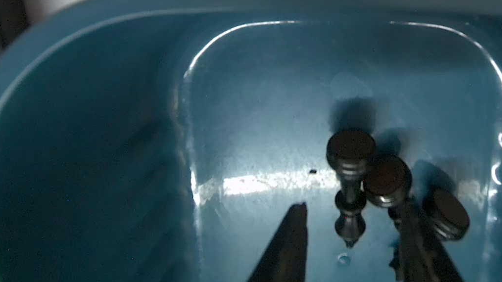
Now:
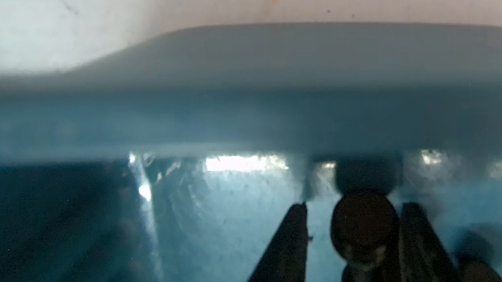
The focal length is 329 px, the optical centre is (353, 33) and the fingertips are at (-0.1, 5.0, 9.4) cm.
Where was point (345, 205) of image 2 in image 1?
[338, 135]
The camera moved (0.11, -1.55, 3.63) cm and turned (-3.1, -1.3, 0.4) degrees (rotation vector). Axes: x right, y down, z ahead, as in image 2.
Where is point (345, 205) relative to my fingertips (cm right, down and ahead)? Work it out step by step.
Same point in image 1: (338, 135)
Lens distortion: small
With the camera's turn undone = (338, 135) rotated by (3.1, 1.3, -0.4) degrees = (346, 116)
Shift in y = 116 - 205 = -89 px
Pixels from centre = 116 - 33 = 83 px
Depth = (focal length * move down - pixels from centre * move ahead) / shift = (329 * (-1.55) - 83 * 3.63) / (-89) = (-509.95 - 301.29) / (-89) = -811.24 / (-89) = 9.1 cm
Right of the camera ~ -0.2 cm
Down from the camera ~ 4.4 cm
From the fingertips = (right, down, depth) - fingertips = (-0.2, 4.4, 9.1) - (-0.1, 5.0, 9.4) = (-0.1, -0.6, -0.3) cm
Would closing now pinch that exact spot? yes
